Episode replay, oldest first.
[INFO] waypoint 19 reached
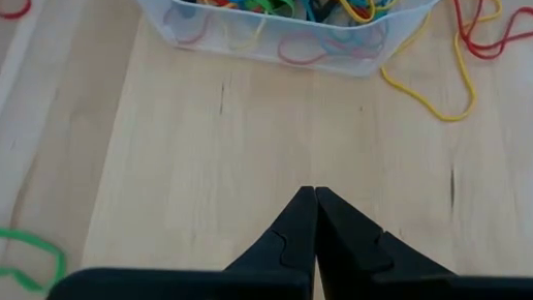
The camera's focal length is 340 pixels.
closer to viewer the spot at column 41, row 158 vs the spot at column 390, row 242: The spot at column 390, row 242
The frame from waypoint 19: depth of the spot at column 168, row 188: 222 mm
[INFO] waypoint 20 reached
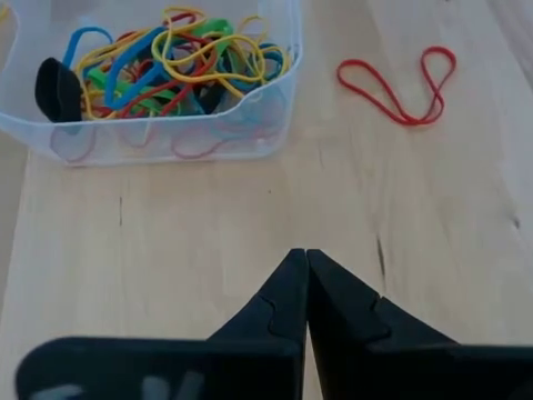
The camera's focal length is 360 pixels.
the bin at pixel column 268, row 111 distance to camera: 208 mm
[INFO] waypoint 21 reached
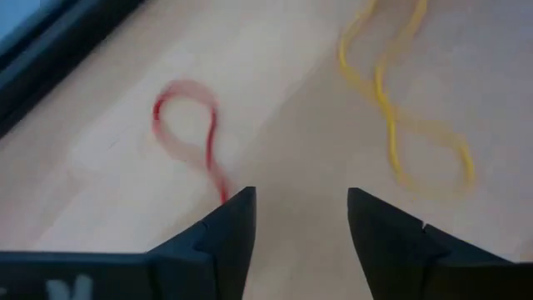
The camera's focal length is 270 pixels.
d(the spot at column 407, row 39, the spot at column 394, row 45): 9 mm
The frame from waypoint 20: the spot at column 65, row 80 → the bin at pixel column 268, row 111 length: 158 mm
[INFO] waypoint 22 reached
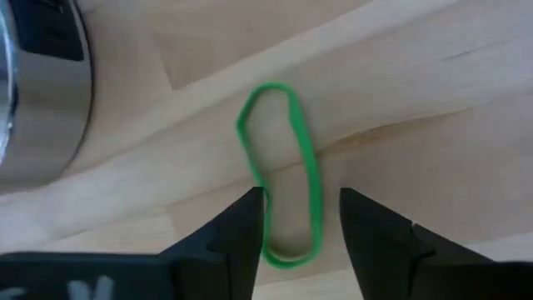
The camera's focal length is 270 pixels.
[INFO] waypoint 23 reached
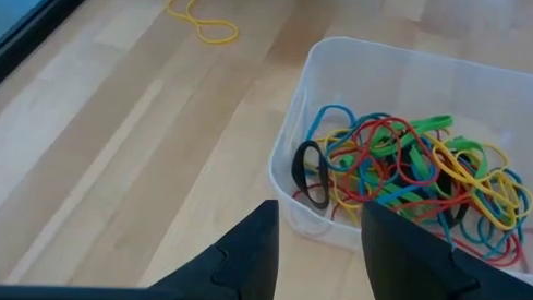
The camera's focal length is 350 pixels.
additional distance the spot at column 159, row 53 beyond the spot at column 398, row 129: 103 mm
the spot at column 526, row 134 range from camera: 307 mm
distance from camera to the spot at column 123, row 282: 258 mm
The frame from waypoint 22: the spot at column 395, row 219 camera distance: 76 mm
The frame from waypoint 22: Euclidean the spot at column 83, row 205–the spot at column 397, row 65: 157 mm
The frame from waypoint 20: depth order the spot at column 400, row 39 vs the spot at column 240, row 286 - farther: The spot at column 400, row 39
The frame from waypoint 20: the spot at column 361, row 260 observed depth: 219 mm
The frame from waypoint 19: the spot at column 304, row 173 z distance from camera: 226 mm
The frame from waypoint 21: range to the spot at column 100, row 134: 135 mm
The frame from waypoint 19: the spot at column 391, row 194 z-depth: 222 mm
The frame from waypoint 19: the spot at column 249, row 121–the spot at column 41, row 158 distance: 143 mm
